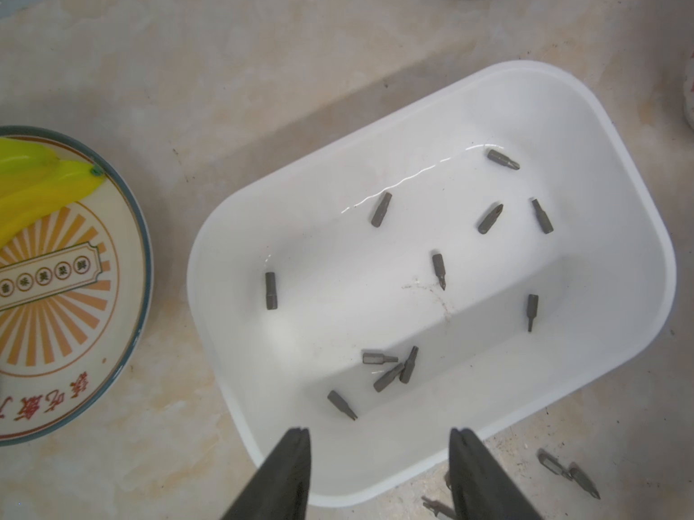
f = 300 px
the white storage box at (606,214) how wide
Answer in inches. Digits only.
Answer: 6.3
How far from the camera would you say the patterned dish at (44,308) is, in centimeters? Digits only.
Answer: 21.1
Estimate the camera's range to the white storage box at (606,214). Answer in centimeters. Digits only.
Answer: 17.0
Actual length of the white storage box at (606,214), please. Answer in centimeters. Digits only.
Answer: 23.3
